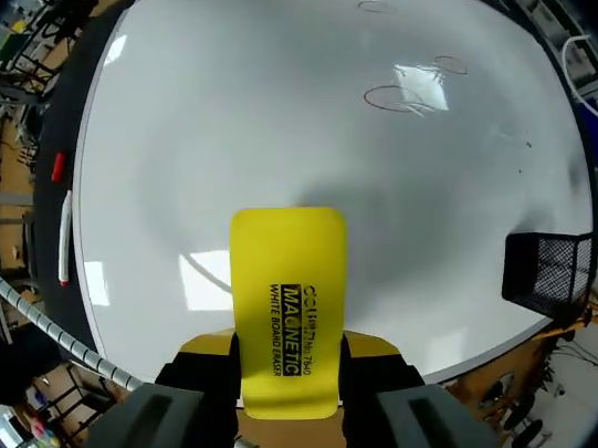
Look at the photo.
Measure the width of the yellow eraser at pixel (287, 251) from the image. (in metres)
0.043
